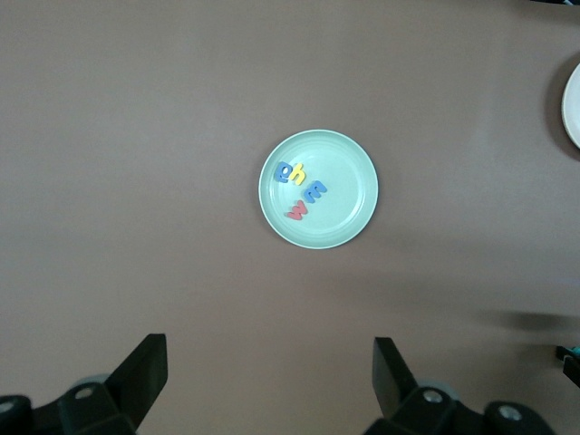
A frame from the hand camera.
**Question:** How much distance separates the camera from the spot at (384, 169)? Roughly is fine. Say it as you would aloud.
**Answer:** sixty-one centimetres

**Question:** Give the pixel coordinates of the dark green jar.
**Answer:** no dark green jar in view

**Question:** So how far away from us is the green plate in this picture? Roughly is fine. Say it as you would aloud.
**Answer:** fifty-nine centimetres

